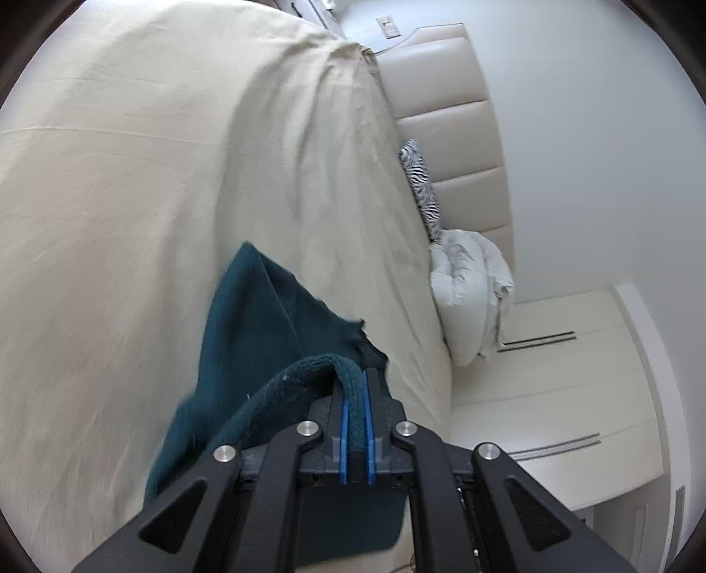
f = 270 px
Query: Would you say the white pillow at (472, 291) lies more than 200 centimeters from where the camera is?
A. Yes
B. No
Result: B. No
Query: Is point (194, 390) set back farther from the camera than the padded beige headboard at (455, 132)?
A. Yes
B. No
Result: B. No
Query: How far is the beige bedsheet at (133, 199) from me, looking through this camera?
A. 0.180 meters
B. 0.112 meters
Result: B. 0.112 meters
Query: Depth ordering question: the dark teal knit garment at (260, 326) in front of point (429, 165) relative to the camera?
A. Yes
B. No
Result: A. Yes
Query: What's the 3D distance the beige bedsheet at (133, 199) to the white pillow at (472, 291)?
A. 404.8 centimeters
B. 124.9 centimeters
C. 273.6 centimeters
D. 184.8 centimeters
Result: B. 124.9 centimeters
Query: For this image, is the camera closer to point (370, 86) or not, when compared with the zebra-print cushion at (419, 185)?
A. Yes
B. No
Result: A. Yes
